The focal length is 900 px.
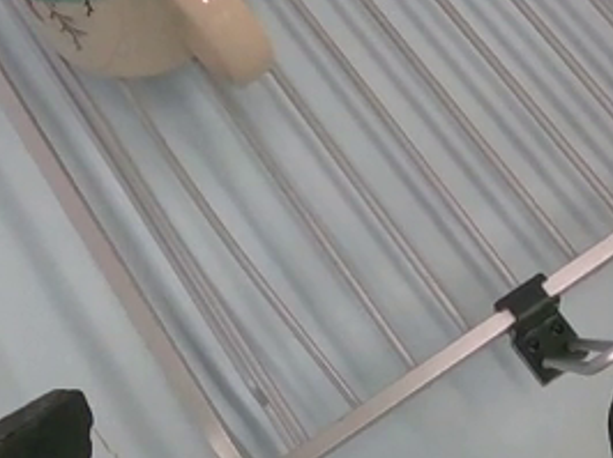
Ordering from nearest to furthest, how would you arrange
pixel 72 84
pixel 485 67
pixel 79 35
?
pixel 79 35, pixel 485 67, pixel 72 84

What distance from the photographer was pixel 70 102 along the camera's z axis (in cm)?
41.6

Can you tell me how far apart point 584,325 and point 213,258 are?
0.517 feet

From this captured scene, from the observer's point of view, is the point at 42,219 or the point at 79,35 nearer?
the point at 79,35

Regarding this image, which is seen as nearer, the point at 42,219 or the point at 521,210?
the point at 521,210

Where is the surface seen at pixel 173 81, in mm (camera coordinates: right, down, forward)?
(-60, -66, 421)

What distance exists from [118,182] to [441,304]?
14.6 cm

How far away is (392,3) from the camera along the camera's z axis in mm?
414

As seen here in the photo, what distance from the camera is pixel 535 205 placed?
368mm

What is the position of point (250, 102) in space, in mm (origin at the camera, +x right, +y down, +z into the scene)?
(-25, -56, 411)

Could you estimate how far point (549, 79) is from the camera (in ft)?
1.27

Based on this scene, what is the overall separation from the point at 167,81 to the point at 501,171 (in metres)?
0.16

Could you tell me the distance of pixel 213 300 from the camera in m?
0.38

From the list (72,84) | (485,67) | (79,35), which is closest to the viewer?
(79,35)

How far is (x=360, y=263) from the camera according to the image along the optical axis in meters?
0.38

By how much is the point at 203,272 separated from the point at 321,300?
0.05 meters

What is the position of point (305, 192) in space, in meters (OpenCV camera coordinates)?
(0.000, -0.015, 0.392)

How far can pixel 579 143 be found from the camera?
37.6 cm

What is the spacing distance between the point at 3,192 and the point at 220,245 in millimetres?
107

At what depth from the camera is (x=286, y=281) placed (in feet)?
1.25

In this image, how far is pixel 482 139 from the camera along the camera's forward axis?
38.2cm

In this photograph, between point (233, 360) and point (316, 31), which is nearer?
point (233, 360)

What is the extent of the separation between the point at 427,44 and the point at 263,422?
18.0 cm
